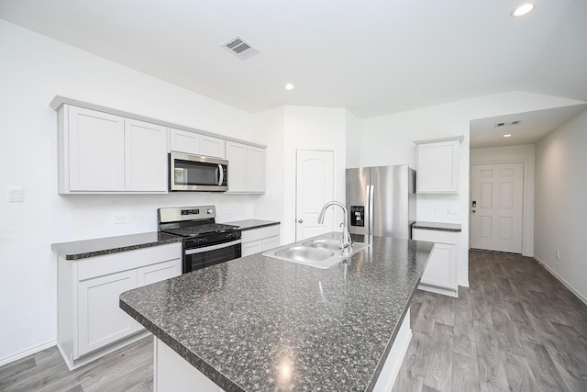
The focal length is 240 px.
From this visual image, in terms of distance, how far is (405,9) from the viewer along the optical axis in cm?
179

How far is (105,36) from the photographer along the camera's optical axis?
209 centimetres

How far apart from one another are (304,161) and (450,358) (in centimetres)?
279

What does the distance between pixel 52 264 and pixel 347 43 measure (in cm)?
327

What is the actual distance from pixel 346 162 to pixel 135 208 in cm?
287

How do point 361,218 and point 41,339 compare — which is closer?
point 41,339

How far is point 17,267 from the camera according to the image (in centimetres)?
198

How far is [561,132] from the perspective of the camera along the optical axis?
369cm

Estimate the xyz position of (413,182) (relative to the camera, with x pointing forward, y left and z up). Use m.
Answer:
(3.53, -1.74, 0.20)

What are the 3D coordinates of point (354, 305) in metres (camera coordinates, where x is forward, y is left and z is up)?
(0.93, -0.23, -0.42)

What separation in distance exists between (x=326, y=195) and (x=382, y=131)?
156cm

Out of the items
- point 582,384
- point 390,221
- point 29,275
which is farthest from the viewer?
point 390,221

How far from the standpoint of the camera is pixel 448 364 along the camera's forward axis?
193 centimetres

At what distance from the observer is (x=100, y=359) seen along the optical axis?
77.4 inches

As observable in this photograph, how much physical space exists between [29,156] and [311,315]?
2.67 m

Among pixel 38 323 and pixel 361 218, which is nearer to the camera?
pixel 38 323

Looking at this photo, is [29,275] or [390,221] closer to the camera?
[29,275]

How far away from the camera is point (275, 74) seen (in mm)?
2771

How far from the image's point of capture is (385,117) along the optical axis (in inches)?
164

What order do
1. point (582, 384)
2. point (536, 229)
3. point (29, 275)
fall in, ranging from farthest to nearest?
point (536, 229) > point (29, 275) > point (582, 384)

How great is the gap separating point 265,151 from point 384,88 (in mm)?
1903

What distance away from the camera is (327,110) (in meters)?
3.79

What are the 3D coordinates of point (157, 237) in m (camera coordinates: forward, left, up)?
(2.43, 1.36, -0.41)
